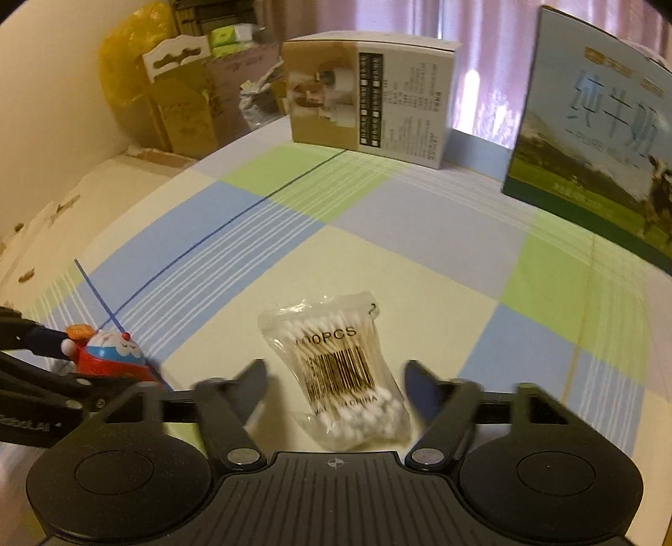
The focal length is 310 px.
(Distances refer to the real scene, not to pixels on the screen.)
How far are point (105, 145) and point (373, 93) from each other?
146.1 centimetres

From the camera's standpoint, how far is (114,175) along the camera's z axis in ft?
3.26

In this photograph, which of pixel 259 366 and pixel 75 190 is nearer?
pixel 259 366

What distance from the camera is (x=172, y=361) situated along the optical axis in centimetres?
17.6

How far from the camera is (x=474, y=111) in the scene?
3.313ft

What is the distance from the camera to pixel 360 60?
0.801ft

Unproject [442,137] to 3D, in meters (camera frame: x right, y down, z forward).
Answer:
(0.107, -0.153, 0.275)

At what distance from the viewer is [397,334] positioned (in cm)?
18.4

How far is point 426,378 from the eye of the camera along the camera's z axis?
0.361ft

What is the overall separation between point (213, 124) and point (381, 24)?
804mm

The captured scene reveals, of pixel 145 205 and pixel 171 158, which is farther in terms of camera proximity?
pixel 171 158

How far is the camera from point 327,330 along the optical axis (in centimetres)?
16.5

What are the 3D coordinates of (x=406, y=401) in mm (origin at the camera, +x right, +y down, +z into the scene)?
(38, 58, 156)

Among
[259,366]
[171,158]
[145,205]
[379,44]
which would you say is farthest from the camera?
[171,158]

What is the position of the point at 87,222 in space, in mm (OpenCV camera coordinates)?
(-829, -228, 793)

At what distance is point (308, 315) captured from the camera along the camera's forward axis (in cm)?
18.3

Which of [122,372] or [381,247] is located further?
[381,247]

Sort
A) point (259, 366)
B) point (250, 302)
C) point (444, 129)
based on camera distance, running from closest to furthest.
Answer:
point (259, 366), point (250, 302), point (444, 129)

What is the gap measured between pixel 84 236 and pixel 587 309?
3.744ft

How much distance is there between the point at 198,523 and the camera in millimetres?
37

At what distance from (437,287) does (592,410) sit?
13.9cm

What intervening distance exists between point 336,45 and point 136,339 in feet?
1.03

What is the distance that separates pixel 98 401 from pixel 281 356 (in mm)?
105
